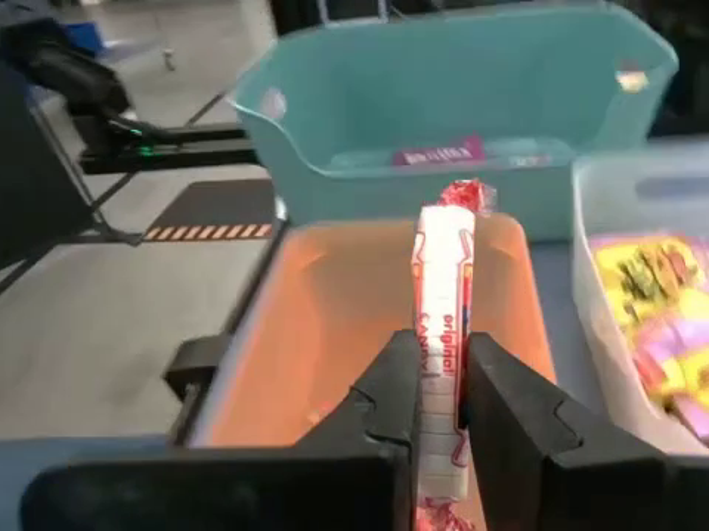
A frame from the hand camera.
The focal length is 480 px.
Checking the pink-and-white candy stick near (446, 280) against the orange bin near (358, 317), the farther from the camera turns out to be the orange bin.
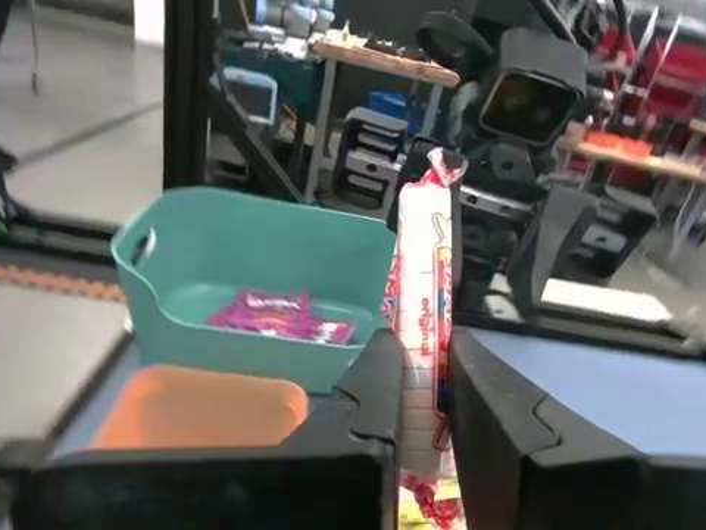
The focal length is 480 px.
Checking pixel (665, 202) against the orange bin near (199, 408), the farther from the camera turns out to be pixel (665, 202).
